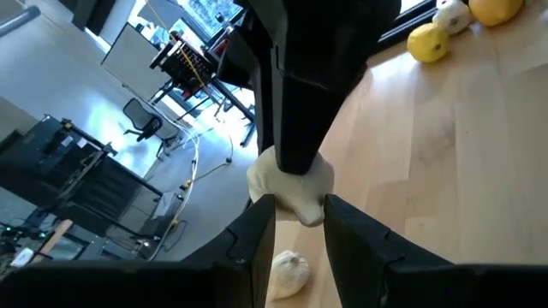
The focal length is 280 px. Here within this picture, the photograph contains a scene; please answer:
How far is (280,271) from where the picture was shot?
30.1cm

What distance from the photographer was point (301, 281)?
29.9 cm

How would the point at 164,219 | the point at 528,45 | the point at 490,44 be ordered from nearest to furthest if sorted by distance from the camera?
the point at 528,45, the point at 490,44, the point at 164,219

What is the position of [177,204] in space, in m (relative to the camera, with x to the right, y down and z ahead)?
(-1.125, 0.542, 3.161)

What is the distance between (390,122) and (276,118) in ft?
1.03

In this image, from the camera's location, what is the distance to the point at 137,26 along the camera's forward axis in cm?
363.3

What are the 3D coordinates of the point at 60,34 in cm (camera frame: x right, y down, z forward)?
(-310.1, -175.4, 394.3)

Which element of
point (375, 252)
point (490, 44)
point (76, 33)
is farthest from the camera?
point (76, 33)

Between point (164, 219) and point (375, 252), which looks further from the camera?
point (164, 219)

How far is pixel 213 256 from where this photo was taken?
0.196 ft

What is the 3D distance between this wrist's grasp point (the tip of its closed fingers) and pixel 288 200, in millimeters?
6

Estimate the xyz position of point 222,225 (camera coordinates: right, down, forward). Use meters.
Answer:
(-0.442, 0.562, 2.265)

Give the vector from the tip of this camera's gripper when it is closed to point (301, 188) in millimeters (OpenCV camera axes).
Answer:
(0, -6, 1)

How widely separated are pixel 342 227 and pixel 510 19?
0.44 metres

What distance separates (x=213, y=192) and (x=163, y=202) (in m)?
0.93

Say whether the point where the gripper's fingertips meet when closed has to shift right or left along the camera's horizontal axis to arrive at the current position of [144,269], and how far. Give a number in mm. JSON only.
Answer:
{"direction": "left", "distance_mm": 27}

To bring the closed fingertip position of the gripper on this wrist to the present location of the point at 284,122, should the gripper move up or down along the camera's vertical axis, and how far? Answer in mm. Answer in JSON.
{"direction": "up", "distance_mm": 32}

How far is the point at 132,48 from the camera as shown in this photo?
3809 millimetres

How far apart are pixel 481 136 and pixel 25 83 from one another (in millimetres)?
4828

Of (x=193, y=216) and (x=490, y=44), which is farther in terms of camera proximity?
(x=193, y=216)

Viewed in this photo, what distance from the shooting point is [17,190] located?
2.81m

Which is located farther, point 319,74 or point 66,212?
point 66,212

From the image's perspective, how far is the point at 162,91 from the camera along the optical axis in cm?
428.7

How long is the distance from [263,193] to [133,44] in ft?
14.50

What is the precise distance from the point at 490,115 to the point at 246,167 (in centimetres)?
241.6

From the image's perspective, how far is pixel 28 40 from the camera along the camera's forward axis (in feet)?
12.04

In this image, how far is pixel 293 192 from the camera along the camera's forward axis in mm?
110
